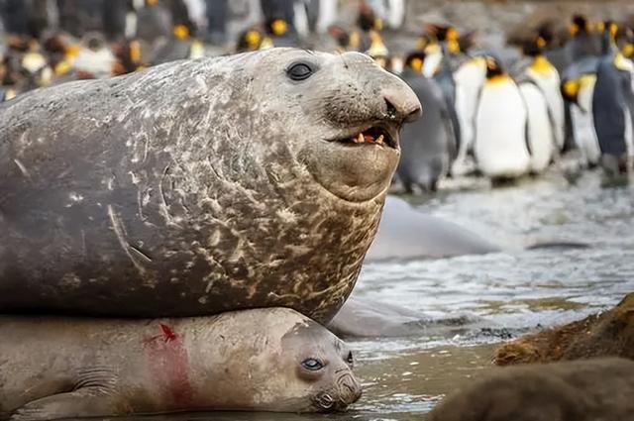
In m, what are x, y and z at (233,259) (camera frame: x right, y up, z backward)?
(-0.28, -0.16, -5.57)

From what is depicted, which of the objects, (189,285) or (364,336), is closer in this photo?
(189,285)

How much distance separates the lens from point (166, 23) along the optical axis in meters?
40.8

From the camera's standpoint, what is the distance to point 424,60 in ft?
77.2

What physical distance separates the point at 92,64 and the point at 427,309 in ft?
86.2

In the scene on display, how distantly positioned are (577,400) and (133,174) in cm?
259

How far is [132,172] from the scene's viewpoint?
18.6 ft

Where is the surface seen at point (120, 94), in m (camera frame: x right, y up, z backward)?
(-0.70, 0.41, -5.91)

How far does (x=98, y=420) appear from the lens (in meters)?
5.28

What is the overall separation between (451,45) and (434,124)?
8014 mm

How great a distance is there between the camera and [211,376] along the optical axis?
5.42 metres

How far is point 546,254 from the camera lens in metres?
10.5

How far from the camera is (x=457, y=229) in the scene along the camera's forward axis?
10805 millimetres

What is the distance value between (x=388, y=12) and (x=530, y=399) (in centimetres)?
3576

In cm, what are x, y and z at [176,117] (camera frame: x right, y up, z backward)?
(-49, 32, -576)

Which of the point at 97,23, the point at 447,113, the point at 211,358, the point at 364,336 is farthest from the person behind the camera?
the point at 97,23

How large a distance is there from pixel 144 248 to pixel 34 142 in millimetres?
615

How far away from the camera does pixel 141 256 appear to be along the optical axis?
5535 mm

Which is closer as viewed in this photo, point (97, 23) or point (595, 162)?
point (595, 162)

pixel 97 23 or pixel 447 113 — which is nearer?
pixel 447 113

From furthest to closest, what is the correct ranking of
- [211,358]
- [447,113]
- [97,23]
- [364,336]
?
1. [97,23]
2. [447,113]
3. [364,336]
4. [211,358]

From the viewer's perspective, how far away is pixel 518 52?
101 feet

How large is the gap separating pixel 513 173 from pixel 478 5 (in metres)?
20.7
